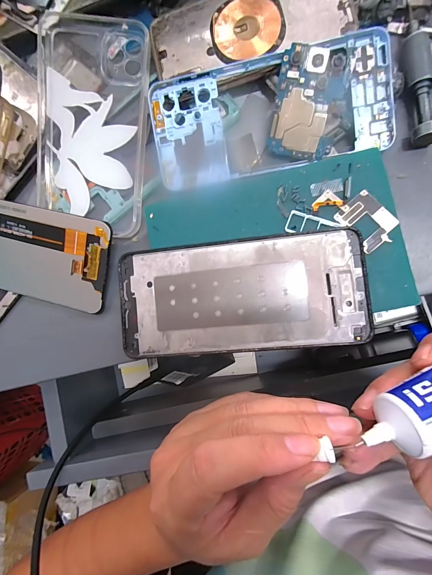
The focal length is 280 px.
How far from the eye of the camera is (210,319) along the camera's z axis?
0.616 ft

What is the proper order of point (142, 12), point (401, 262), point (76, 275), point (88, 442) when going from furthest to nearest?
point (88, 442)
point (142, 12)
point (76, 275)
point (401, 262)

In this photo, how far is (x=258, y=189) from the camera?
0.20m

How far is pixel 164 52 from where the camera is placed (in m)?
0.21

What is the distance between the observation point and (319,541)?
24.1cm

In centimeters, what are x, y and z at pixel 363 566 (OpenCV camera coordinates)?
(11.4, 21.6, 21.5)

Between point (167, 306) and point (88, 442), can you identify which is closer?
point (167, 306)

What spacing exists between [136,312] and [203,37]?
0.21 m

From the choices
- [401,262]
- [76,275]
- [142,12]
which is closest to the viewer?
[401,262]

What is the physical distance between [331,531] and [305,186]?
0.30 metres

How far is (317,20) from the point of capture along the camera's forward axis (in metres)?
0.20

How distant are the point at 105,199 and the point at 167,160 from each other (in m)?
0.06

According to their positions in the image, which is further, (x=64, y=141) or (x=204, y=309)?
(x=64, y=141)

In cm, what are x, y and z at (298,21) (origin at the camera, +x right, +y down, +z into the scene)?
(5.8, -18.6, 20.1)

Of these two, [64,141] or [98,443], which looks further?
[98,443]

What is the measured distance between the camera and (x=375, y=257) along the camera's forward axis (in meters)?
0.18

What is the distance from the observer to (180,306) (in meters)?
0.19

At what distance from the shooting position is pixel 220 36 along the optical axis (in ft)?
0.69

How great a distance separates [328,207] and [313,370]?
0.19 metres

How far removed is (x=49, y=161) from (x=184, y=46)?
0.13 meters

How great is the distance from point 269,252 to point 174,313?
0.08 m

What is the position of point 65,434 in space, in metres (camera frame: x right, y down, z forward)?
(-0.148, 0.145, 0.271)

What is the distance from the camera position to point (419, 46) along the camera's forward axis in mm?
195
